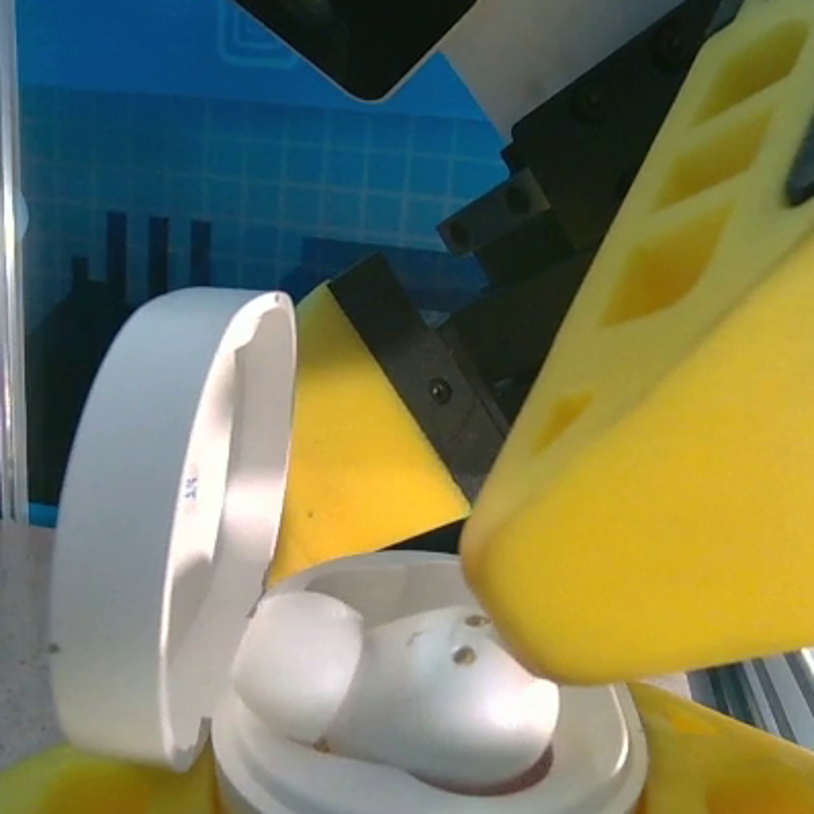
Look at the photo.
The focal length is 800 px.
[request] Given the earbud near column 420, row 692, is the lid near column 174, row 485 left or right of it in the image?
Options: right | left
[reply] left
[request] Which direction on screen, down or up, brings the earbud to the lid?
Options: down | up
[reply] up
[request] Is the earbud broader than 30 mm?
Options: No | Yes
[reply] No
